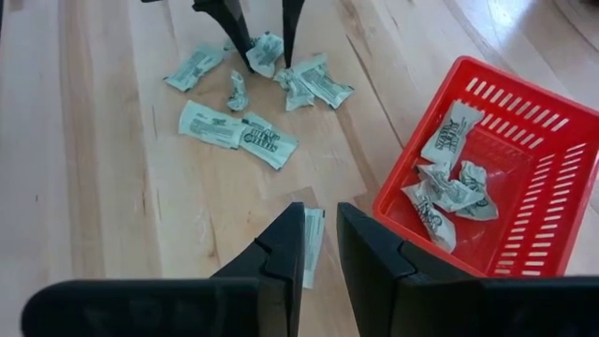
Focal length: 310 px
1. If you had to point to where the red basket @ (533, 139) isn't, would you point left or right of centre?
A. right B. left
B
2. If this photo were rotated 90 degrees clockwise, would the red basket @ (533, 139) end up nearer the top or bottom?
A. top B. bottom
B
